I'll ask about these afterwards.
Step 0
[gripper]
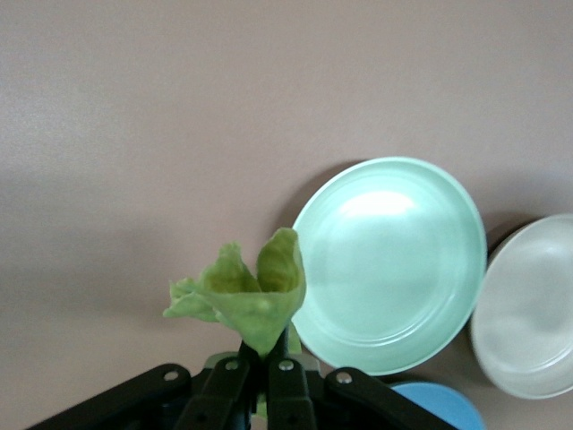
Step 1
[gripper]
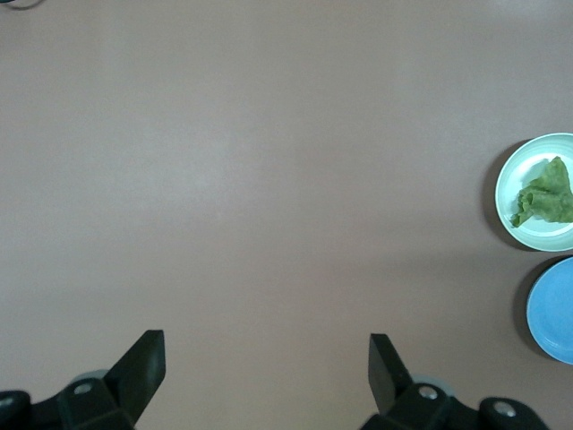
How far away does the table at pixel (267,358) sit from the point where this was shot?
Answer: 25.9 inches
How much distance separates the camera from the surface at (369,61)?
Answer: 23.5 inches
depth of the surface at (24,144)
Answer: 25.4 inches
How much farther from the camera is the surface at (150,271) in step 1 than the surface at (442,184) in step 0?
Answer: 13.7 inches
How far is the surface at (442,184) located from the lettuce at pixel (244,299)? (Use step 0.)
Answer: 9.7 inches
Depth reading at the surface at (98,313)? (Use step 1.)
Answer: 26.3 inches
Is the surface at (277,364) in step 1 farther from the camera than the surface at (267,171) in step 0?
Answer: Yes
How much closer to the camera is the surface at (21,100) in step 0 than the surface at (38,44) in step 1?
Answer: 14.9 inches
